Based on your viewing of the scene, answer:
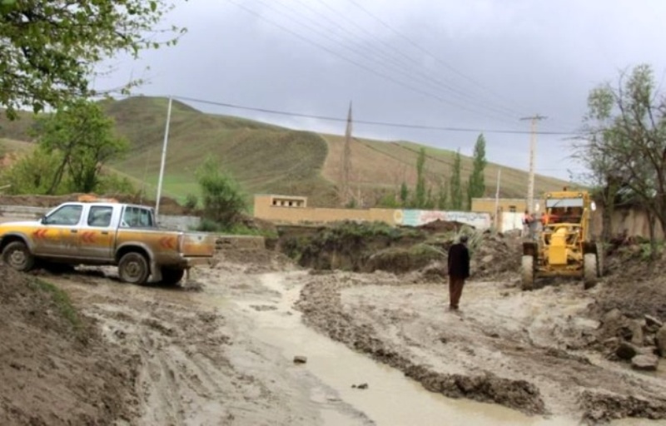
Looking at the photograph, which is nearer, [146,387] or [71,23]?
[71,23]

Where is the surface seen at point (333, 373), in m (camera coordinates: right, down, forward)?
(0.01, 2.34, 10.71)

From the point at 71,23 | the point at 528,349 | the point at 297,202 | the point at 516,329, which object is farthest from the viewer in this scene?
the point at 297,202

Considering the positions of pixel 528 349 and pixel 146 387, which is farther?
pixel 528 349

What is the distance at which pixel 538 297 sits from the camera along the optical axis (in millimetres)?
22094

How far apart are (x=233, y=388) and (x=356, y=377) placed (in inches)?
88.3

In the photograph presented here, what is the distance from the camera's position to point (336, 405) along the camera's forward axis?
890 cm

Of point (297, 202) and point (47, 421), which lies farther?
point (297, 202)

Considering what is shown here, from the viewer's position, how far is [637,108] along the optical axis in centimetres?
2614

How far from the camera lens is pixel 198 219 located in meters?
41.8

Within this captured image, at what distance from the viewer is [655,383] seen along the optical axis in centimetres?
1115

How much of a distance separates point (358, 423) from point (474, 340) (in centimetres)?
602

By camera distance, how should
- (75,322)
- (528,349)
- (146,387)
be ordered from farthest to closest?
(528,349) → (75,322) → (146,387)

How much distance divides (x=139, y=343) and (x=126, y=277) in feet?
26.7

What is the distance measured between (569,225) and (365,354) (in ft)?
45.1

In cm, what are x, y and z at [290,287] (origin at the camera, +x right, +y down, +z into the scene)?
(-136, 236, 2344)

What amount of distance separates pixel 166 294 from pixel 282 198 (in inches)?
1980

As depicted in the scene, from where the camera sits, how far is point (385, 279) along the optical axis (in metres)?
28.8

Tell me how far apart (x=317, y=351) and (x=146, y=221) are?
318 inches

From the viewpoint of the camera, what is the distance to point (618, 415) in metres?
8.97

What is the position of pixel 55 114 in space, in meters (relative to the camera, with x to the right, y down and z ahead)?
(-3.49, -1.24, 9.28)

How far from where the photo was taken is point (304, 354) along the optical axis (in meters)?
12.1

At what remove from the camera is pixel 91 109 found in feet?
32.0
